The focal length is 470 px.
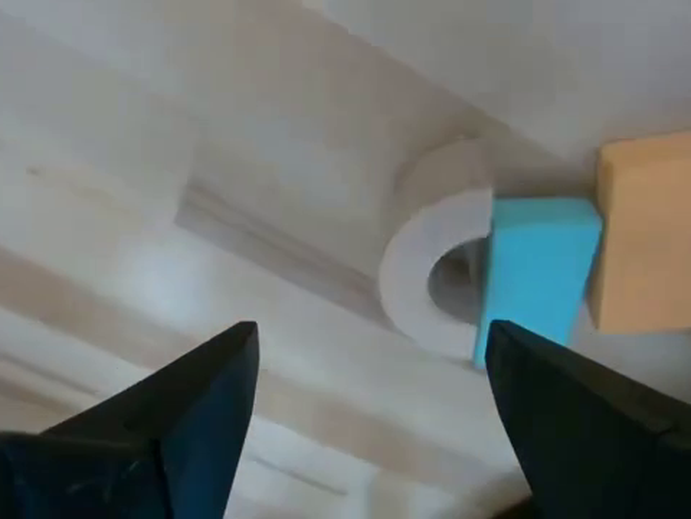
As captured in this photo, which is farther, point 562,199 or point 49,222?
point 49,222

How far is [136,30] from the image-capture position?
0.13 m

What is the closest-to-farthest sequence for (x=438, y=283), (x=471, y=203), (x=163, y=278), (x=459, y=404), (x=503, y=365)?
(x=503, y=365) < (x=471, y=203) < (x=438, y=283) < (x=163, y=278) < (x=459, y=404)

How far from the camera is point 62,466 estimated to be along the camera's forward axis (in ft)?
0.13

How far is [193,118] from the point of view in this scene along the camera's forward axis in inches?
5.72

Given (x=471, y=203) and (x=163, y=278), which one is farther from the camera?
(x=163, y=278)

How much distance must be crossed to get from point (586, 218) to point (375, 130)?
0.07 meters

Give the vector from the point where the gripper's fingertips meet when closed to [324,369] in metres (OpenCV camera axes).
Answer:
(-0.016, 0.032, 0.105)

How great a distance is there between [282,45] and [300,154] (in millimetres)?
33

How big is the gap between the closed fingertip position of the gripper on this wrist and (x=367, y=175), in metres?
0.06

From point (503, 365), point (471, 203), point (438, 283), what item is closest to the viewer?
point (503, 365)

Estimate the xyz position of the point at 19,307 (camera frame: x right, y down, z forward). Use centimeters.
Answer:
(-15.2, 2.2, 20.7)

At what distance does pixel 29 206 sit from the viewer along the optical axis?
0.564 feet

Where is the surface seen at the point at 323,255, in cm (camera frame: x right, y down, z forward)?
(-0.9, -0.1, 17.4)

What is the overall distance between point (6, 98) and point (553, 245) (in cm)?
18.1

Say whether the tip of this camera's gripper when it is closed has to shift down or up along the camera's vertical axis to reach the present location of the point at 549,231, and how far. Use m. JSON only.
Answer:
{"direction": "up", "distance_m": 0.028}

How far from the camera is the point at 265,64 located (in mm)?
134

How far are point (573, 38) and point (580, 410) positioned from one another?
0.10m

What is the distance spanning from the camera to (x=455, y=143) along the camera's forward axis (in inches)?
5.64

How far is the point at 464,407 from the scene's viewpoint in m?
0.22

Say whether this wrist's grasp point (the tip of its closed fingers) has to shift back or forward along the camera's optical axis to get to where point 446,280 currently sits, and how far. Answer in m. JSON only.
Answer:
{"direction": "forward", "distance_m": 0.060}

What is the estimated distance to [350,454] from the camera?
0.26m

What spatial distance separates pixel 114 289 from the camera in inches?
7.65

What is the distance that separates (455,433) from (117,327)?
0.17m

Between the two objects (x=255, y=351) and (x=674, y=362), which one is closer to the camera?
(x=255, y=351)

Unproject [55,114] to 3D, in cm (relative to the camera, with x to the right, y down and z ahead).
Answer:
(-9.6, -4.8, 14.8)

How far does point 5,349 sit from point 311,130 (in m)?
0.20
